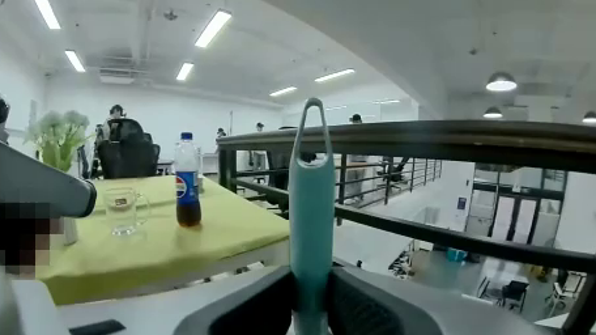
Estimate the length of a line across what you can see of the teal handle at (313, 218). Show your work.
Real size: about 1.9 cm
Opposite edges: (290, 218), (332, 218)
Size in the image = 332 - 290 = 42 px
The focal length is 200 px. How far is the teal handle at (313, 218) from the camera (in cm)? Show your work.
Depth = focal length * real size / size in the image = 200 * 1.9 / 42 = 9.0 cm
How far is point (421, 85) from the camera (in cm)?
342.0
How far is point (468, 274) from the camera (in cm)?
419.4
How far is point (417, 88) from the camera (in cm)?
335.1
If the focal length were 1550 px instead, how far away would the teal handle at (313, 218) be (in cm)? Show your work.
Depth = focal length * real size / size in the image = 1550 * 1.9 / 42 = 70.1 cm
